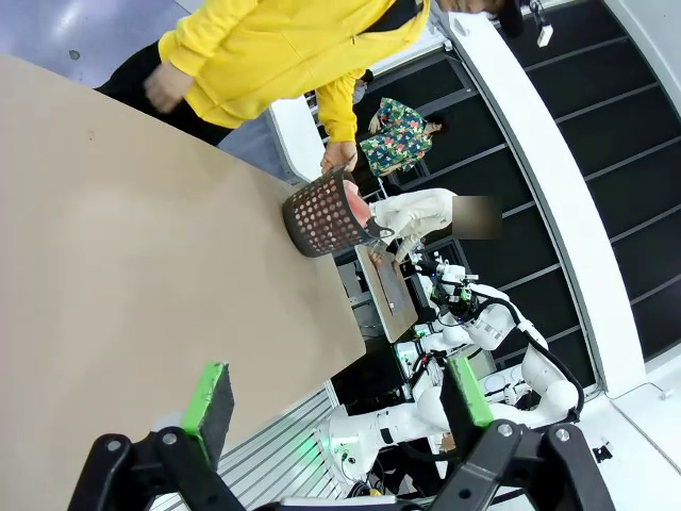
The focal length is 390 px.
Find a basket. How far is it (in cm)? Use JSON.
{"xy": [322, 226], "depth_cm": 100.7}
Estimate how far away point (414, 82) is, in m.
5.121
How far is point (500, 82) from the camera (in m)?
4.428
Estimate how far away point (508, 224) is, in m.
4.678
